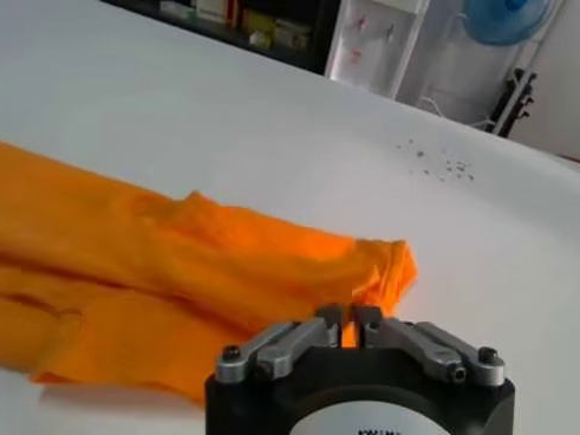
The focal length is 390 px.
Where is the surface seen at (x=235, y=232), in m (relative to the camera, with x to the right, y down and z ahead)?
(-0.042, 0.012, 0.309)

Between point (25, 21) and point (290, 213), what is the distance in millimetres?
480

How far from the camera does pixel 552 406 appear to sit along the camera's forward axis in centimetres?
24.7

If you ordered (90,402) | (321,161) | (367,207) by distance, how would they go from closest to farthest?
(90,402) → (367,207) → (321,161)

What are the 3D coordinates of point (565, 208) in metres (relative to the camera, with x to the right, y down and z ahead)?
(0.346, -0.011, 0.453)

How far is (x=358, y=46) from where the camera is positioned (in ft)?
4.789

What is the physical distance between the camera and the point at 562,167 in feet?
1.801

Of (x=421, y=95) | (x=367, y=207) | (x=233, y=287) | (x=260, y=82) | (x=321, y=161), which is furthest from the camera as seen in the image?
(x=421, y=95)

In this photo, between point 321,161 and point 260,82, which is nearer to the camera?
point 321,161

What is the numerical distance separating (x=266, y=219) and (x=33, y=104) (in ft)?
0.898

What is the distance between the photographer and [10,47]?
1.602 feet

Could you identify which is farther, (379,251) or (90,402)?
(379,251)

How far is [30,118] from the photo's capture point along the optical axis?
0.388m

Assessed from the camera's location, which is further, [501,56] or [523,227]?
[501,56]

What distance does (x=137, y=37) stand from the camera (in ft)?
1.943

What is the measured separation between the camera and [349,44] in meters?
1.460

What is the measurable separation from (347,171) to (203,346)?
25.1 cm

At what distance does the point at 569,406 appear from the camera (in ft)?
0.815

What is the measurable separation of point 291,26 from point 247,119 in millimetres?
1462

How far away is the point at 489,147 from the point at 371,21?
1.030 m

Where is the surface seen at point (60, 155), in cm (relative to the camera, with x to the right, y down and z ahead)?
(-19.8, -5.4, 35.6)

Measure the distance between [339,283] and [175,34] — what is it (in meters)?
0.531

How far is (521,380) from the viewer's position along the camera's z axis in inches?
10.19
